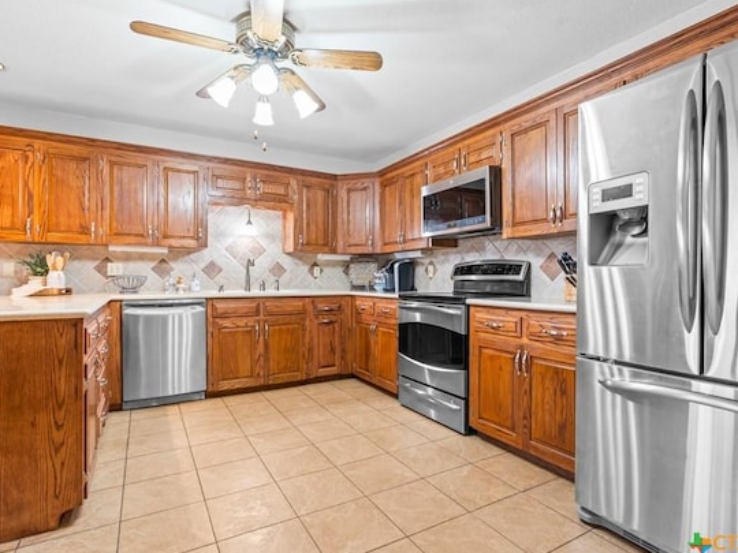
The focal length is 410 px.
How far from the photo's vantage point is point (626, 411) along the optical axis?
160cm

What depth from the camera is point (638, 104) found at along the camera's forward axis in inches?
62.6

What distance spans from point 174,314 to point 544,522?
2.95 m

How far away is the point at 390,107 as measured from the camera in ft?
10.8

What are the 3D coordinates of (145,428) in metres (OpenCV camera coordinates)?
(-1.58, 1.07, 2.84)

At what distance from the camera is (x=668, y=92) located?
150 cm

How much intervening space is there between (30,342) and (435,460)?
6.76ft

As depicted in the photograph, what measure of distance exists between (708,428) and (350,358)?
3.12m

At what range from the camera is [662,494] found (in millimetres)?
1466

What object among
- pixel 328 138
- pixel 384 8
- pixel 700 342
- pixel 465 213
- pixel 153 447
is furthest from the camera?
pixel 328 138

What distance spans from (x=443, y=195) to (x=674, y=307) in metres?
2.14

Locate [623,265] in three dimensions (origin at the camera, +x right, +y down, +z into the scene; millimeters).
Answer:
(1015, -43, 1621)

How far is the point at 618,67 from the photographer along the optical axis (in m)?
2.22

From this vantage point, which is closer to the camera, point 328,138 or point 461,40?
point 461,40

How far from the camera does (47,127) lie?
3.36 metres

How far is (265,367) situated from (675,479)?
3108mm

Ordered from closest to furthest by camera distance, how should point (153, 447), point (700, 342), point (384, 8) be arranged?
point (700, 342) < point (384, 8) < point (153, 447)

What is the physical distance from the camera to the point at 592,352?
5.66ft

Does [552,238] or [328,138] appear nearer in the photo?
[552,238]

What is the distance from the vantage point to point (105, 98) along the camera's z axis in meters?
3.12

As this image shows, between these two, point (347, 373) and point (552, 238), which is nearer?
point (552, 238)

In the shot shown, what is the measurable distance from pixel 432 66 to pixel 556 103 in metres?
0.81

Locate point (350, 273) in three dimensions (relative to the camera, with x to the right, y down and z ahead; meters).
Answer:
(-0.22, -0.03, 4.86)
